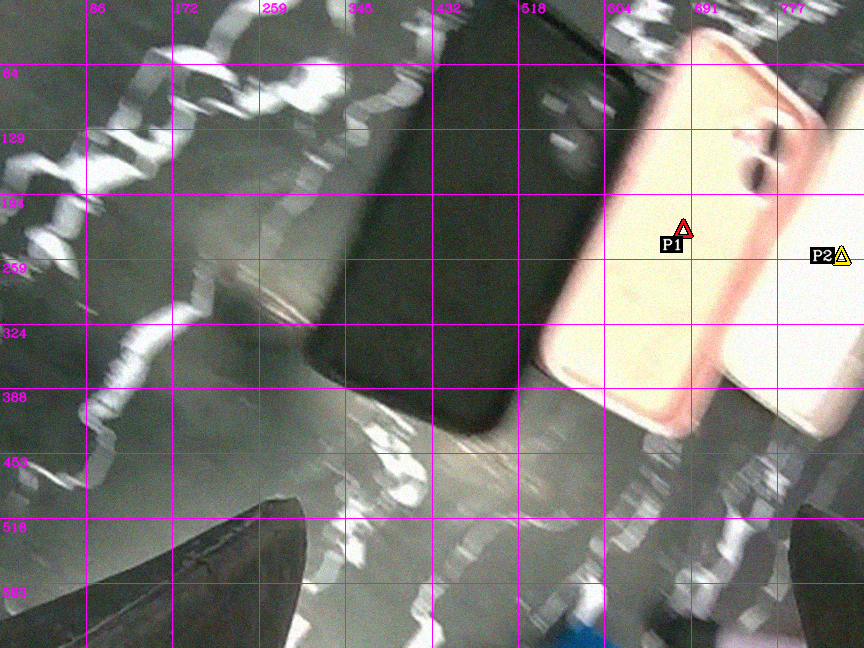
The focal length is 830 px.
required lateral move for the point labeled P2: right
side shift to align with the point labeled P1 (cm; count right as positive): 5.3
